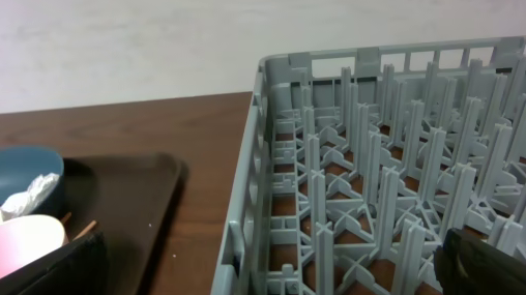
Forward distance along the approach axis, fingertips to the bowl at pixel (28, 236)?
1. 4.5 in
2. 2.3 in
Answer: 1. 4.5 in
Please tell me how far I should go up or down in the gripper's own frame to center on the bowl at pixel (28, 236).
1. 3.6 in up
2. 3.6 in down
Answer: 2. 3.6 in down
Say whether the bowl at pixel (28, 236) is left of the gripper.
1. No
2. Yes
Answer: 2. Yes
